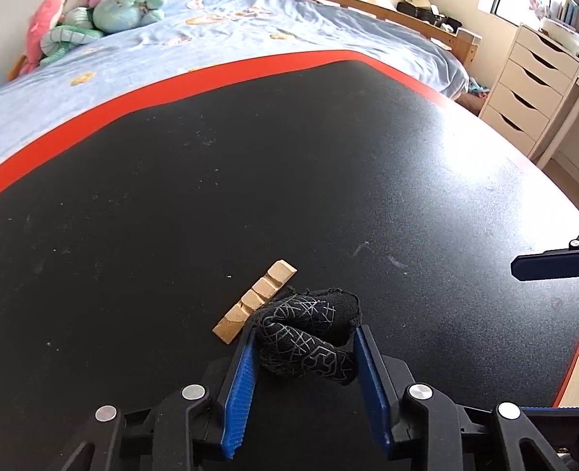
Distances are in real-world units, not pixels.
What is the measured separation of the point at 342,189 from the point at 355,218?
3.0 cm

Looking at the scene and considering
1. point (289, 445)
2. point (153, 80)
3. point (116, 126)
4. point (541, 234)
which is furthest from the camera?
point (153, 80)

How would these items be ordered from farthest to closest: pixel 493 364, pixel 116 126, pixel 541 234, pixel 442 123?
pixel 442 123 > pixel 116 126 > pixel 541 234 > pixel 493 364

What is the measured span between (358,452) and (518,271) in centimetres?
15.1

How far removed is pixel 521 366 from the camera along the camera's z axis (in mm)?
141

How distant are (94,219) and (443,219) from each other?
0.885ft

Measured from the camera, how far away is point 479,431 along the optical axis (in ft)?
0.19

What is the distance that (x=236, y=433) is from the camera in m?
0.07

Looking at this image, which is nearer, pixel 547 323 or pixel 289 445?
pixel 289 445

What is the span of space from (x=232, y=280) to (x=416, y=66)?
731mm

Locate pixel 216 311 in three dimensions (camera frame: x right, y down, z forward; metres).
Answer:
(-0.041, 0.041, 0.159)

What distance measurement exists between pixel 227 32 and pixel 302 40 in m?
0.22

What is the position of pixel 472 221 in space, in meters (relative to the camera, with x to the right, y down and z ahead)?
(0.152, -0.015, 0.217)

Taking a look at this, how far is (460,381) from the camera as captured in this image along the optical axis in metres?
0.14

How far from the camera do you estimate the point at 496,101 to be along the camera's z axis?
3.698ft

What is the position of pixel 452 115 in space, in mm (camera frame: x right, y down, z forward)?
(211, -165, 335)

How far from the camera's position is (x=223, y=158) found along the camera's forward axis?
23.9 cm

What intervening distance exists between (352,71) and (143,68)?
44.7cm

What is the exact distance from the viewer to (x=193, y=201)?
20.7 cm

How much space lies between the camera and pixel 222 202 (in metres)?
0.21

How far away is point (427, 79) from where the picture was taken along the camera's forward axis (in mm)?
642

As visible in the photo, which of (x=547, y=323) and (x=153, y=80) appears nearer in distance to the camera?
(x=547, y=323)

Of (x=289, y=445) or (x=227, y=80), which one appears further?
(x=227, y=80)
